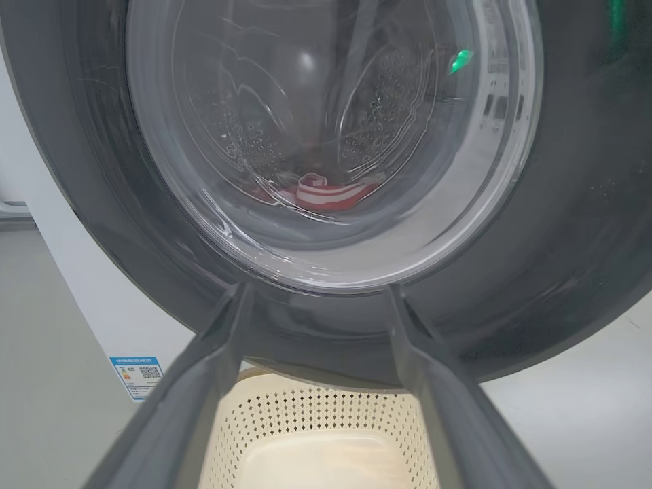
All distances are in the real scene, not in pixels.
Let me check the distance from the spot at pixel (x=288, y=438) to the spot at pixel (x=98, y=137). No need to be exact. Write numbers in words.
Four hundred forty-nine millimetres.

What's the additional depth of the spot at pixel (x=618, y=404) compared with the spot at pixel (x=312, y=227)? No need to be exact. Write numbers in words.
One hundred seventy-one millimetres.

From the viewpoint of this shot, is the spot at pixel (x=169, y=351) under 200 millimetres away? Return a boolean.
False

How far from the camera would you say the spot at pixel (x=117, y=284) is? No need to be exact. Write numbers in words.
Three hundred seventy-six millimetres.

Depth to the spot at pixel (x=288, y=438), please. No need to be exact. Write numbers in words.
Four hundred seventy-four millimetres.

